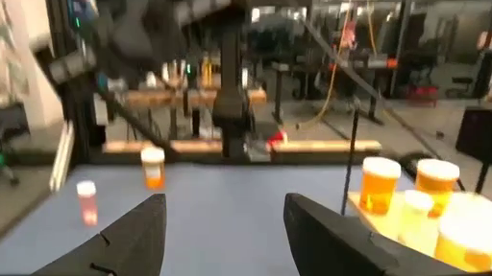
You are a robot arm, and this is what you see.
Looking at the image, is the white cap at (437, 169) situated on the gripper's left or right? right
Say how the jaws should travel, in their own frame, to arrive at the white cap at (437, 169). 294 millimetres right; 102 millimetres down; 279 millimetres forward.
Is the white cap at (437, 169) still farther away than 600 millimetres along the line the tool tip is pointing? No.
